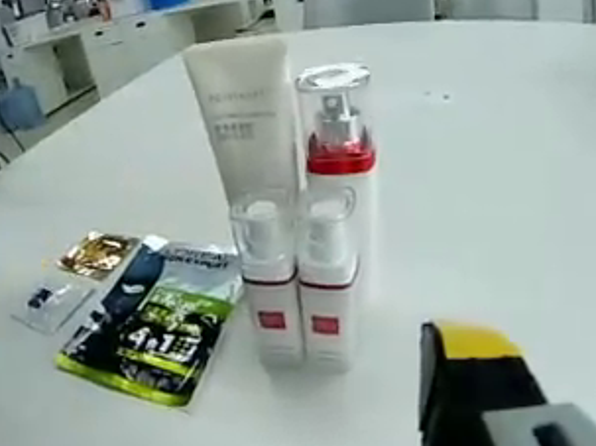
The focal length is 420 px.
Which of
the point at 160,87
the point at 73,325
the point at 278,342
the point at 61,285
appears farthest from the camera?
the point at 160,87

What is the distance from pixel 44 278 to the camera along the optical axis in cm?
34.2

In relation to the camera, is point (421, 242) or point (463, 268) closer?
point (463, 268)

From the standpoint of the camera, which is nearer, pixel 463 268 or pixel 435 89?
pixel 463 268

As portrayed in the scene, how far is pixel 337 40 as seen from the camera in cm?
93.8

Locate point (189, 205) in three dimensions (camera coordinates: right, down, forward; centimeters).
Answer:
(-11.4, -1.8, 42.5)

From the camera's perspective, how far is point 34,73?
9.577 feet

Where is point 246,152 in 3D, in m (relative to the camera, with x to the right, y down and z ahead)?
(-0.028, -0.039, 0.224)

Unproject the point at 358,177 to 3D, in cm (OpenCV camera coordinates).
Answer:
(3.2, -2.2, 21.1)

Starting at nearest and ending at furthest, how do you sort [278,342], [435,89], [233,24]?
[278,342]
[435,89]
[233,24]

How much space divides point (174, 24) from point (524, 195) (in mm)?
2702

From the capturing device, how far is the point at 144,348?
26.8cm

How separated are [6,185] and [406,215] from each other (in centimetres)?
56.7

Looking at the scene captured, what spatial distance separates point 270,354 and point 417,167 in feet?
0.874

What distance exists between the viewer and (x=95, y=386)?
0.245 metres

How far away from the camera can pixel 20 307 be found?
308 mm

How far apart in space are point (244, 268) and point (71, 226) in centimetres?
30.3

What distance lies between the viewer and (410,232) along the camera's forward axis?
1.137ft

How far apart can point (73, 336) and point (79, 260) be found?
107mm

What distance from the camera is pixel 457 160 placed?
16.80 inches

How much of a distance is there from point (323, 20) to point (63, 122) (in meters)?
2.650

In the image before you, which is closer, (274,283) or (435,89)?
(274,283)

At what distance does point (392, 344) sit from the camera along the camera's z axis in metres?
0.261
